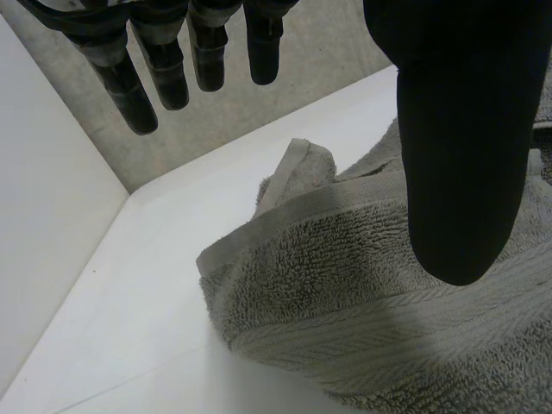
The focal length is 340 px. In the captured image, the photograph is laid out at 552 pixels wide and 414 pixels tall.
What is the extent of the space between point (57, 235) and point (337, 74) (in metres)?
0.573

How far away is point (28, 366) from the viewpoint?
0.305 m

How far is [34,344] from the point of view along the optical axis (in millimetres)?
335

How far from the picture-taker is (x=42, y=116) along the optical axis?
1.772 ft

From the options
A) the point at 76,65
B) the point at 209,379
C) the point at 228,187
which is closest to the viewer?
the point at 209,379

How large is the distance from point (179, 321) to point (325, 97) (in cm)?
56.4

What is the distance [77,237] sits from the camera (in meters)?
0.481

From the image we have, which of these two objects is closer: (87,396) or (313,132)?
(87,396)

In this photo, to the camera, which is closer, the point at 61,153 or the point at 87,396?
the point at 87,396

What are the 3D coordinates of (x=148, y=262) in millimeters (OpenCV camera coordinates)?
(-143, 59, 376)

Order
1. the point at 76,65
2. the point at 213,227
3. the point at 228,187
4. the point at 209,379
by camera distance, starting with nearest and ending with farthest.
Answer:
the point at 209,379 → the point at 213,227 → the point at 228,187 → the point at 76,65

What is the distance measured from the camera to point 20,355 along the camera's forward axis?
12.49 inches

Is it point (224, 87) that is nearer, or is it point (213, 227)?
point (213, 227)

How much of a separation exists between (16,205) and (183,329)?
0.304 m

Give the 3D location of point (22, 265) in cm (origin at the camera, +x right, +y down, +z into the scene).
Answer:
(-28.1, 6.1, 37.1)

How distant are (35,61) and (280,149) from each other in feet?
1.543

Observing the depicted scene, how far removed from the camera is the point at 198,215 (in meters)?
0.434

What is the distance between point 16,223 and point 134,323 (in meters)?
0.227

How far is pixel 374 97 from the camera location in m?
0.575

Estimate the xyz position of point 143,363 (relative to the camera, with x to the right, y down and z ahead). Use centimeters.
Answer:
(-9.3, 10.8, 23.6)

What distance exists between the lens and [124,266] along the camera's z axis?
0.399 metres

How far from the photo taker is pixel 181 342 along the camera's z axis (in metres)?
0.237

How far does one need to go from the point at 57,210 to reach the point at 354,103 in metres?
0.497
